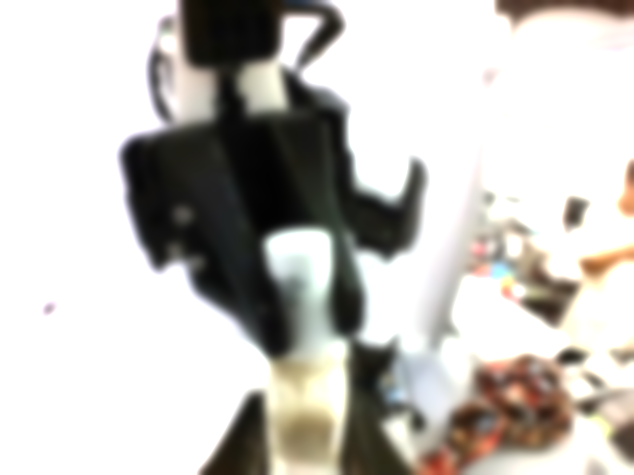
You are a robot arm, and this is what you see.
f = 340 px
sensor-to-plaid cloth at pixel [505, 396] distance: 0.53 meters.
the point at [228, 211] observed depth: 0.09 meters.
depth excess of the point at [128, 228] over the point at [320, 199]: 0.60 meters.
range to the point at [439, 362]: 0.77 meters.
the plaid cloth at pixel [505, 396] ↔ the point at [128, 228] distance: 0.87 meters.
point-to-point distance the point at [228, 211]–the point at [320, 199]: 0.03 meters.
